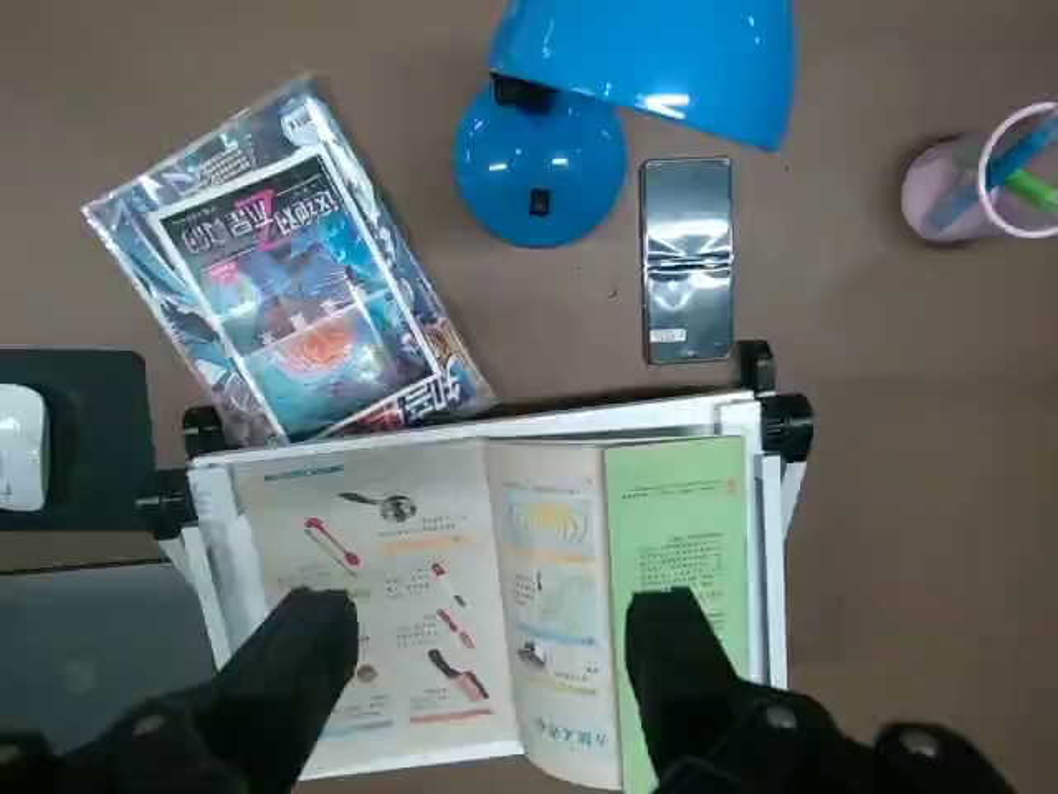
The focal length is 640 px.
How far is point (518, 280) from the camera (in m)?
0.540
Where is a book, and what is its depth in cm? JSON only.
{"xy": [495, 579], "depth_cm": 45.4}
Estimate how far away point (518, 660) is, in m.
0.451
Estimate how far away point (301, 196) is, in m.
0.506
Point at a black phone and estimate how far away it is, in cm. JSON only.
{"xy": [685, 255], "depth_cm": 53.3}
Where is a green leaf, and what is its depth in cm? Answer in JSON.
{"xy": [685, 563], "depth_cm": 39.9}
